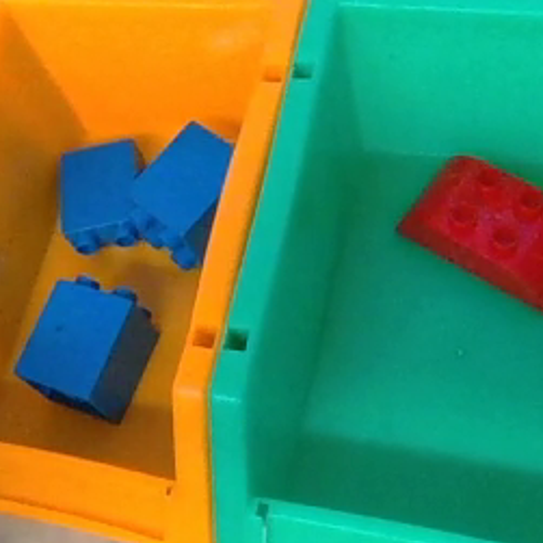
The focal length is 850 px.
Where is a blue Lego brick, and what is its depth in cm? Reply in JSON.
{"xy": [85, 355], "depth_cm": 29.0}
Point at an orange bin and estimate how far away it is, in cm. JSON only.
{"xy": [65, 65], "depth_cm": 32.1}
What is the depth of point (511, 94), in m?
0.28
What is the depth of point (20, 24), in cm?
30.4
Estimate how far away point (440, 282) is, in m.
0.30
